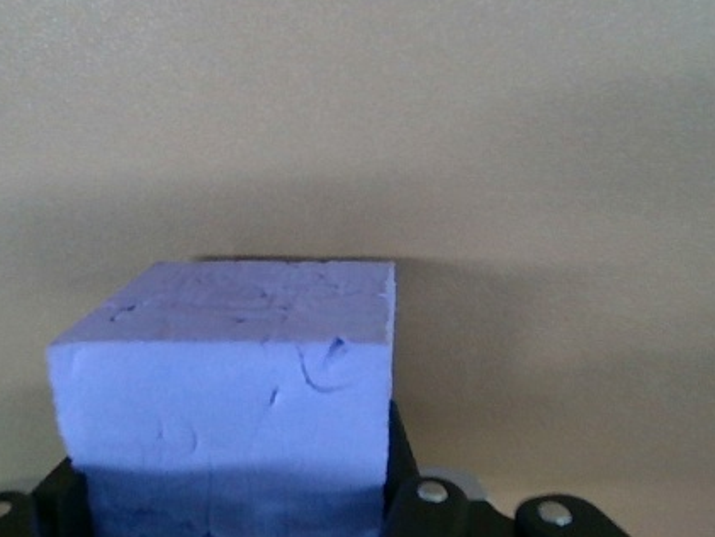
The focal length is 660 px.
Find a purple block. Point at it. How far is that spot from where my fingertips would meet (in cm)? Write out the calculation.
Where the fingertips would meet: pixel (251, 427), depth: about 16.4 cm
Purple block: pixel (225, 390), depth: about 11.1 cm
Forward = object depth - fingertip depth = 11.1 - 16.4 = -5.3 cm
Right of the fingertips: about -0.1 cm
Down from the fingertips: about -2.6 cm
Total distance = sqrt(forward^2 + right^2 + down^2) = sqrt((-5.3)^2 + (-0.1)^2 + (-2.6)^2) = 5.9 cm
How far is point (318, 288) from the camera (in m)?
0.14
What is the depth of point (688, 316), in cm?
16.2
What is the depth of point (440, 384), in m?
0.18
